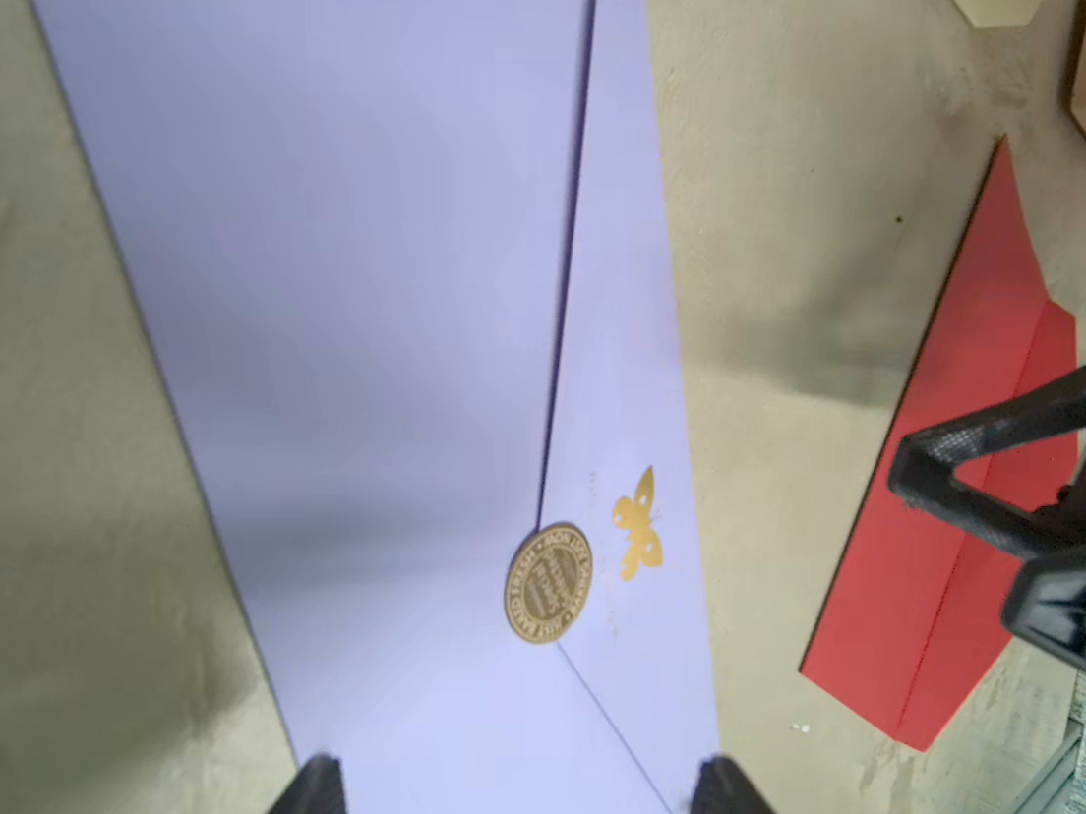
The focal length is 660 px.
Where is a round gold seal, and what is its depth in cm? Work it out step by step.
Position in the image: (548, 578)
Edge pixels: (533, 643), (563, 523)
Size in pixels = sqrt((563 - 533)^2 + (643 - 523)^2) = 124 px
Physical size ≈ 2.6 cm
Distance = focal length * physical size / size in pixels = 660 * 2.6 / 124 = 13.8 cm
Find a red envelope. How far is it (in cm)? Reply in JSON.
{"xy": [908, 636], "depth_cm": 28.6}
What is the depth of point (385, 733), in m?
0.12
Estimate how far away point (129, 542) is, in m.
0.09
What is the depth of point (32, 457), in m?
0.09
